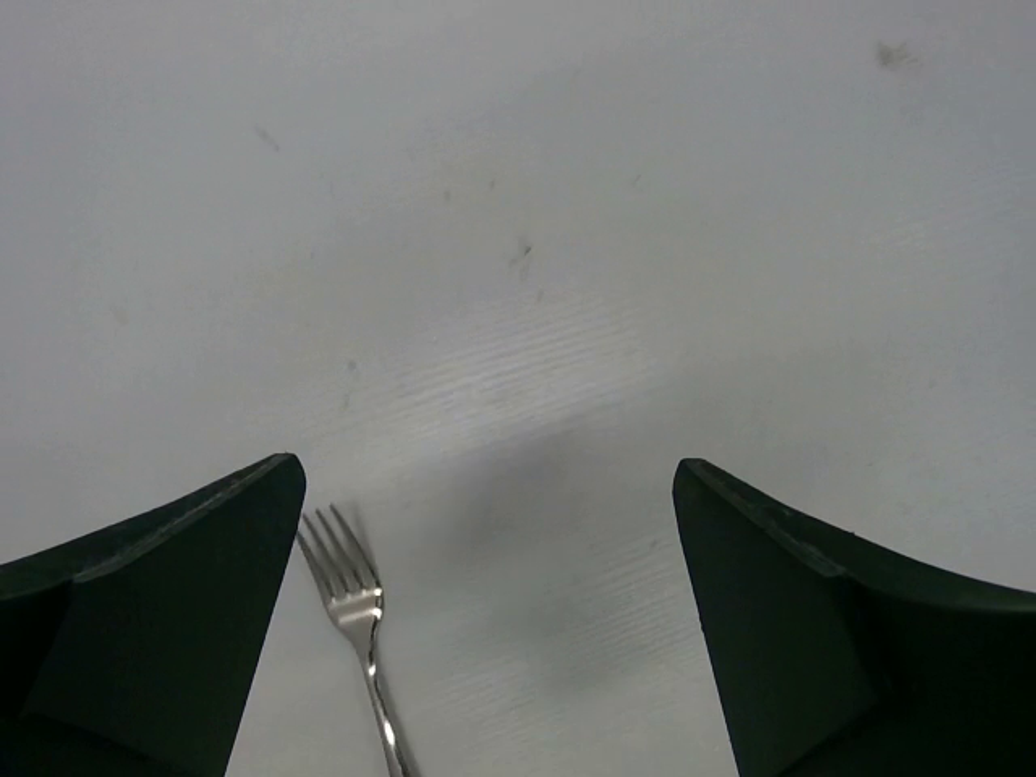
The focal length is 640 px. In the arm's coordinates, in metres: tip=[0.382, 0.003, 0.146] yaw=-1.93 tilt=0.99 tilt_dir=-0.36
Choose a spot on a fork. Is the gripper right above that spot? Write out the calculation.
Fork: at (347, 581)
Spot straight below the gripper: (497, 468)
Error right in the image ≈ -0.066 m
Error up in the image ≈ -0.049 m
Image right, in the arm's axes = (cos(yaw), sin(yaw)) = (cos(-1.93), sin(-1.93)) = (-0.352, -0.936)
Image up, in the arm's axes = (-sin(yaw), cos(yaw)) = (0.936, -0.352)
Move = error right * image right + error up * image up = -0.066 * (-0.352, -0.936) + (-0.049) * (0.936, -0.352) = (-0.023, 0.079) m
New position = tip + move = (0.382, 0.003) + (-0.023, 0.079) = (0.359, 0.082) m
Distance to move = sqrt((-0.023)^2 + 0.079^2) = 0.082 m
Lined up (within 0.02 m)? 0.082 >= 0.02, so no
